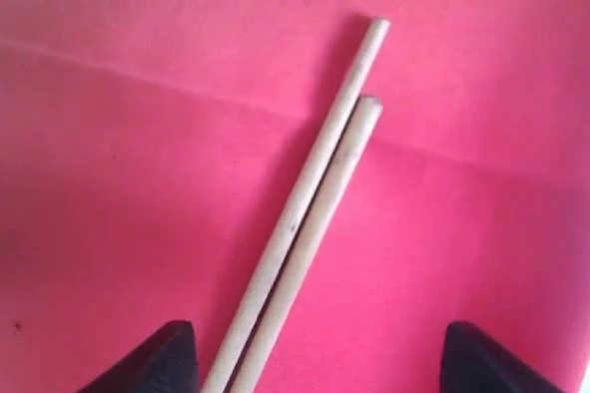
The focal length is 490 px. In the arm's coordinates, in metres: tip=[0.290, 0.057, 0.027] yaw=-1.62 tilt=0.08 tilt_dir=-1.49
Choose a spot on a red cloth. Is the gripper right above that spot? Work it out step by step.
Red cloth: at (161, 120)
Spot straight below the gripper: (311, 287)
Offset right in the image ≈ -0.044 m
Offset up in the image ≈ 0.051 m
Image right, in the arm's axes = (cos(yaw), sin(yaw)) = (cos(-1.62), sin(-1.62)) = (-0.049, -0.999)
Image up, in the arm's axes = (-sin(yaw), cos(yaw)) = (0.999, -0.049)
Move = offset right * image right + offset up * image up = -0.044 * (-0.049, -0.999) + 0.051 * (0.999, -0.049) = (0.053, 0.041) m
Target = tip + move = (0.290, 0.057) + (0.053, 0.041) = (0.343, 0.098) m
Distance to move = sqrt(0.053^2 + 0.041^2) = 0.067 m
Lined up (within 0.02 m)? 0.067 >= 0.02, so no
